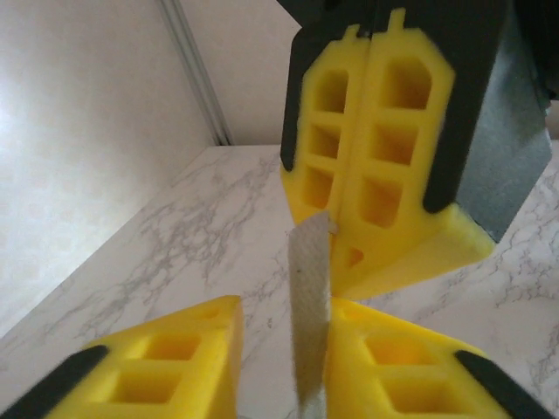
Depth check: which is nearer the camera, the spot at pixel (506,305) or the spot at pixel (234,356)? -> The spot at pixel (234,356)
I want to know how far the spot at pixel (234,356) is from the spot at pixel (109,165). -> 63.6 cm
quick check: the spot at pixel (392,208) or the spot at pixel (37,31) closer to cam? -> The spot at pixel (392,208)
